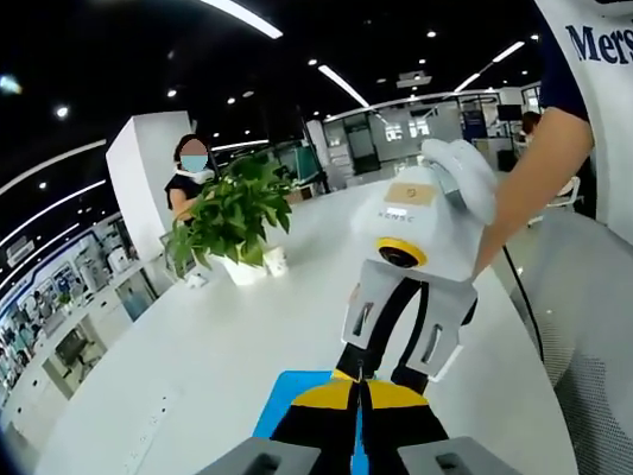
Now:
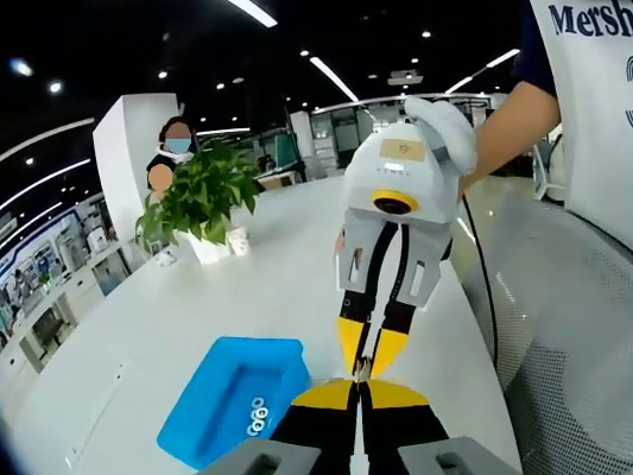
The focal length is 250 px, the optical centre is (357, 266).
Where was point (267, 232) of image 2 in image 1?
[302, 249]
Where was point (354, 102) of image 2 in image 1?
[365, 108]
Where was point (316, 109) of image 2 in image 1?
[328, 117]
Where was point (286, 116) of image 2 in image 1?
[303, 128]
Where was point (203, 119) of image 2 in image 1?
[216, 134]
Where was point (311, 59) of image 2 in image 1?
[320, 68]
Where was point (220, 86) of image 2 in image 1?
[230, 100]
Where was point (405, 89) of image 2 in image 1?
[414, 91]
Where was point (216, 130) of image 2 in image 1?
[230, 144]
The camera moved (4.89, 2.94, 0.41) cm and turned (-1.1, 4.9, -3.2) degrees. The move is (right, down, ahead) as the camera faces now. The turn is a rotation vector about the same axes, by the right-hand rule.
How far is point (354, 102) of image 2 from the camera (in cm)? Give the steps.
Same point in image 1: (365, 108)
Lens distortion: too large to triangulate
Estimated depth ≈ 446.4 cm
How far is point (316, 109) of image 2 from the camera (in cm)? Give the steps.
Same point in image 1: (328, 117)
Lens distortion: too large to triangulate
Estimated depth ≈ 453.5 cm
